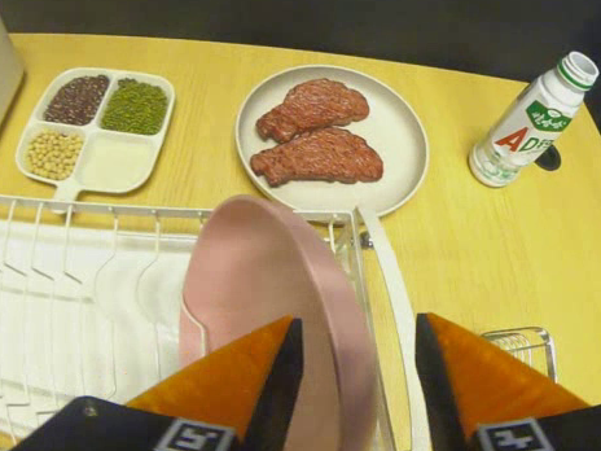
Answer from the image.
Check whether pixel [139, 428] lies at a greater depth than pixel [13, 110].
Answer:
no
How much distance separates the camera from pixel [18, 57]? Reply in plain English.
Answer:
It's about 394 mm away.
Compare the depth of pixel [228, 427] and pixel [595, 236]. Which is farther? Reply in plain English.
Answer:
I'd go with pixel [595, 236].
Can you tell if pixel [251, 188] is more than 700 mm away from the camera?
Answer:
no
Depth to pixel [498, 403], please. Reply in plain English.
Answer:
Roughly 88 mm from the viewpoint.
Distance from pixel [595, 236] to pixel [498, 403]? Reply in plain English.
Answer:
I get 473 mm.
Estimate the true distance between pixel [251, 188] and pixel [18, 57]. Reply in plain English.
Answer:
349 mm
